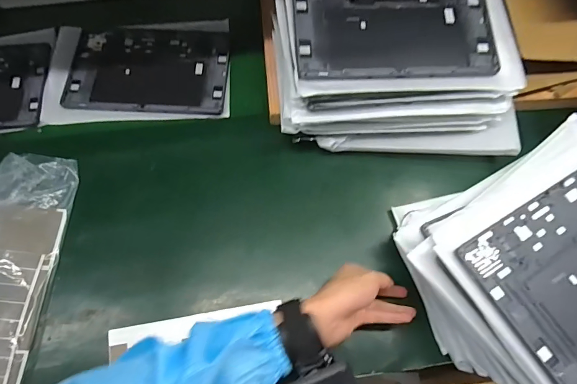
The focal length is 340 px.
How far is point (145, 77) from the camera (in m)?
0.558
